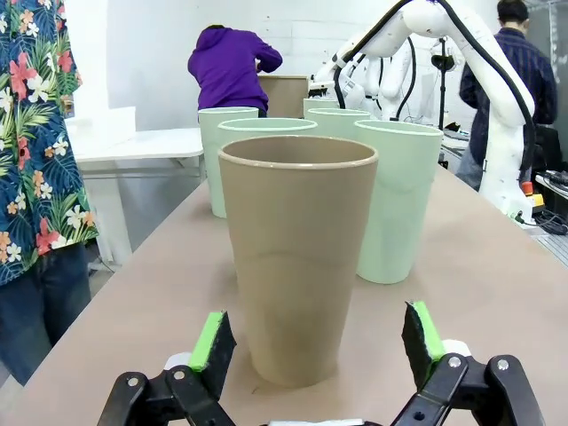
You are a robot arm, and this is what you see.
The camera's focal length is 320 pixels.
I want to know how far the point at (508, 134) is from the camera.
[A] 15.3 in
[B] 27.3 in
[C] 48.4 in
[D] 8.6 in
[B] 27.3 in

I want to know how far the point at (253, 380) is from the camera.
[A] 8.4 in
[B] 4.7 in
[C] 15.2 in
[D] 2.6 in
[A] 8.4 in

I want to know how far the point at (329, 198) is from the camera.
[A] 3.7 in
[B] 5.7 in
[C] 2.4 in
[B] 5.7 in

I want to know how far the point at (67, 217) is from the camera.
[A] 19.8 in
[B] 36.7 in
[A] 19.8 in

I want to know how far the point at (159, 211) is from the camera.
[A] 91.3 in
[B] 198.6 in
[A] 91.3 in

